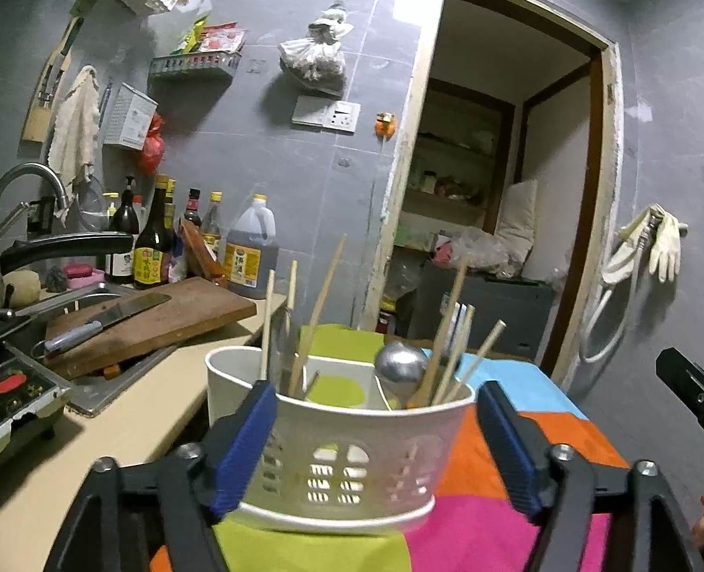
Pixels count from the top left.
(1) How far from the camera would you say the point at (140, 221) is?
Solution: It's about 0.716 m away.
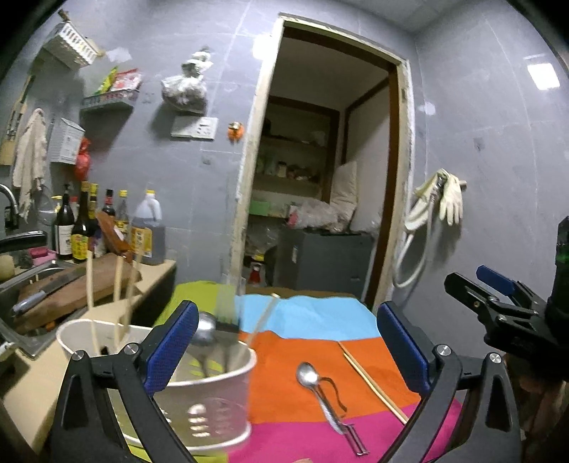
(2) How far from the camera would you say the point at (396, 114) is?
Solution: It's about 0.907 m away.
